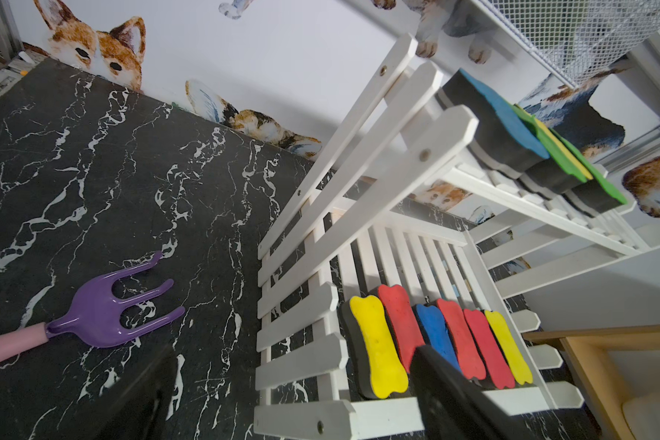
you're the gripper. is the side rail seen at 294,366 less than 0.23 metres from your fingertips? yes
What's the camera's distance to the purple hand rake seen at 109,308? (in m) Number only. 0.25
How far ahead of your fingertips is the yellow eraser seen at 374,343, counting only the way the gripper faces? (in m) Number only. 0.07
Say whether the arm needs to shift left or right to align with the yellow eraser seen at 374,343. right
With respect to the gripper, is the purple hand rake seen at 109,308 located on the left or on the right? left
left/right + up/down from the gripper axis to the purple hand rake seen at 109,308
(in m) left: 0.19, down: 0.10
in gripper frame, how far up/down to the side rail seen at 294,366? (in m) down: 0.11
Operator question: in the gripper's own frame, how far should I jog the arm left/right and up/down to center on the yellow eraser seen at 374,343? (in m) right: 0.06, down: 0.09
